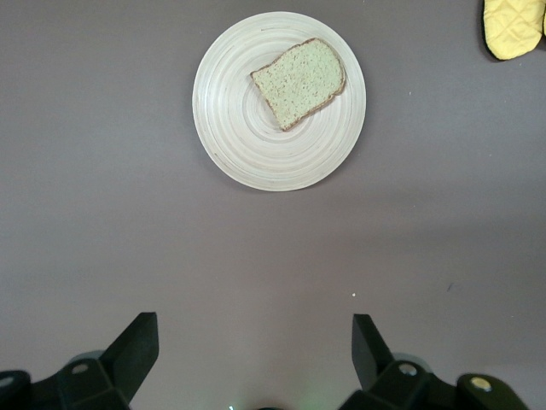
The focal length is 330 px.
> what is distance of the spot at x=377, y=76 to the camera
about 596 mm
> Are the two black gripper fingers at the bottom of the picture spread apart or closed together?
Spread apart
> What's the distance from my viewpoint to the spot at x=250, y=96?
about 603 mm
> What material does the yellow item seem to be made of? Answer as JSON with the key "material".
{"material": "fabric"}
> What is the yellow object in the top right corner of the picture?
A quilted oven mitt or pot holder
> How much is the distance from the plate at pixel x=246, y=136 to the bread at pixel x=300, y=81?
about 135 mm
